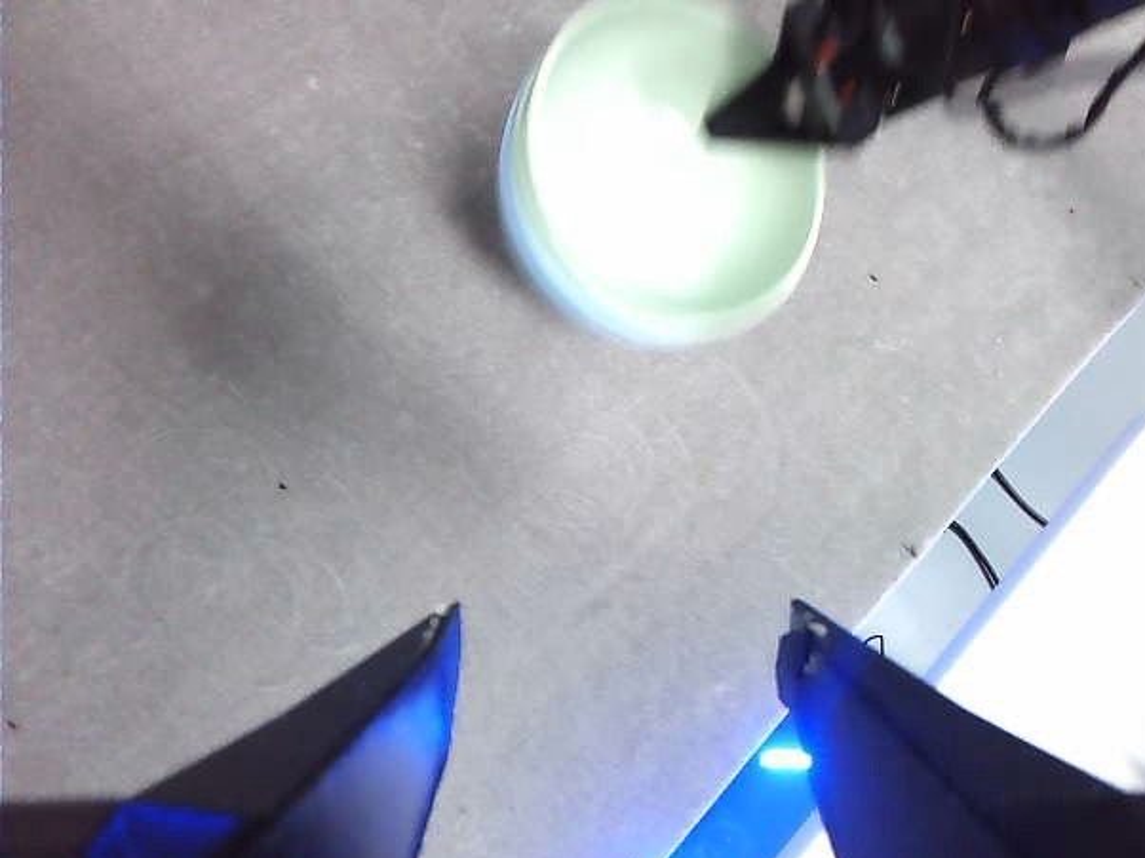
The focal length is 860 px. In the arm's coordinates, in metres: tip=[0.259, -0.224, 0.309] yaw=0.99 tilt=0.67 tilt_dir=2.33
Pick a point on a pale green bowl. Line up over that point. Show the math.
Pale green bowl: pixel (678, 233)
Going straight down, the gripper lands at: (512, 688)
Error right in the picture ≈ 0.064 m
Error up in the picture ≈ 0.198 m
Picture right, in the arm's axes = (cos(yaw), sin(yaw)) = (cos(0.99), sin(0.99)) = (0.549, 0.836)
Picture up, in the arm's axes = (-sin(yaw), cos(yaw)) = (-0.836, 0.549)
Move = error right × picture right + error up × picture up = 0.064 × (0.549, 0.836) + 0.198 × (-0.836, 0.549) = (-0.130, 0.162) m
Goal = tip + move = (0.259, -0.224) + (-0.130, 0.162) = (0.129, -0.062) m
Distance to move = √((-0.130)² + 0.162²) = 0.208 m
Lined up to begin with (within 0.02 m)? 0.208 ≥ 0.02, so no
